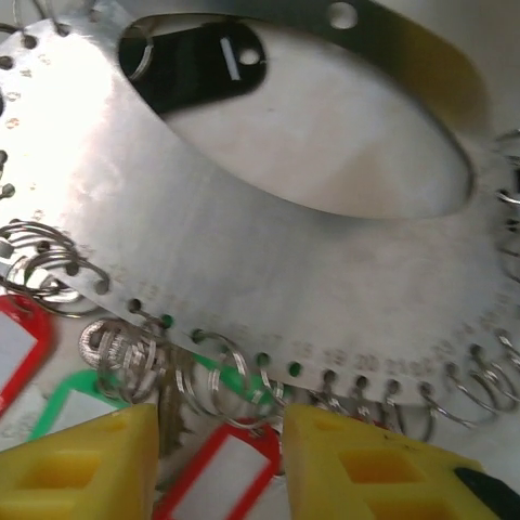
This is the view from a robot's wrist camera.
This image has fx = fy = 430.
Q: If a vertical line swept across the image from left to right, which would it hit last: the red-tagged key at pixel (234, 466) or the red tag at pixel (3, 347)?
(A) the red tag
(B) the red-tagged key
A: B
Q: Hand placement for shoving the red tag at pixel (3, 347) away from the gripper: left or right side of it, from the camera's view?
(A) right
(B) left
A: A
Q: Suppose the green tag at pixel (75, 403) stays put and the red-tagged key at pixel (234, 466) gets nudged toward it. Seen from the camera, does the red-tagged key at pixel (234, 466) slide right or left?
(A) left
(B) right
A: A
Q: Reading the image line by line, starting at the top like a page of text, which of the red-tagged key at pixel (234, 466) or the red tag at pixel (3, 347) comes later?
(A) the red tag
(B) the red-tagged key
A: B
